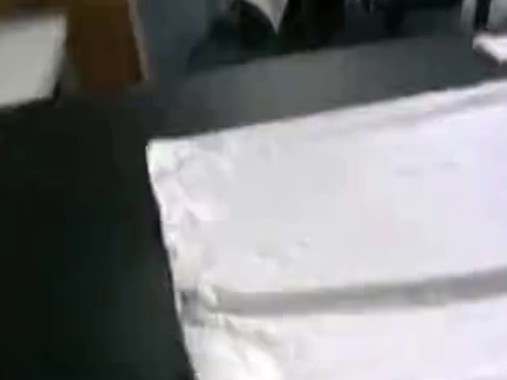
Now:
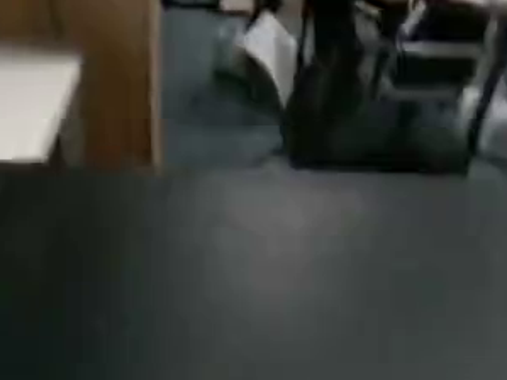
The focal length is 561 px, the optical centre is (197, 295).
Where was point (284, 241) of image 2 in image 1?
[254, 112]
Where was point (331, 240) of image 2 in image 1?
[296, 103]
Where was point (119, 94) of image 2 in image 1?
[108, 44]
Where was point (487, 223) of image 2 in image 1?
[443, 62]
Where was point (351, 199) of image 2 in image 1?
[316, 70]
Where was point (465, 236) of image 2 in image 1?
[421, 76]
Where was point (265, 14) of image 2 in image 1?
out of view
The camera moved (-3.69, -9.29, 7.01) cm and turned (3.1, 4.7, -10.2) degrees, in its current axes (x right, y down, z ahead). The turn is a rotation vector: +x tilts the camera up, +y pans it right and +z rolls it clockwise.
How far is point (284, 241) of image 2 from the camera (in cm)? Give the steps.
Same point in image 1: (254, 112)
Lens distortion: small
Without the rotation = (254, 112) rotated by (-3.1, -4.7, 10.2) degrees = (236, 155)
Disparity in y = 155 - 241 = -86 px
Pixels from centre = 155 - 295 = -140 px
Depth = (focal length * move down - pixels from centre * move ahead) / disparity = (561 * (-9.29) - (-140) * 7.01) / (-86) = (-5211.69 - (-981.4)) / (-86) = -4230.29 / (-86) = 49.2 cm
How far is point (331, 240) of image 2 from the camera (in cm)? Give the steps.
Same point in image 1: (296, 103)
Lens distortion: small
Without the rotation = (296, 103) rotated by (-3.1, -4.7, 10.2) degrees = (277, 154)
Disparity in y = 154 - 240 = -86 px
Pixels from centre = 154 - 295 = -141 px
Depth = (focal length * move down - pixels from centre * move ahead) / disparity = (561 * (-9.29) - (-141) * 7.01) / (-86) = (-5211.69 - (-988.41)) / (-86) = -4223.28 / (-86) = 49.1 cm
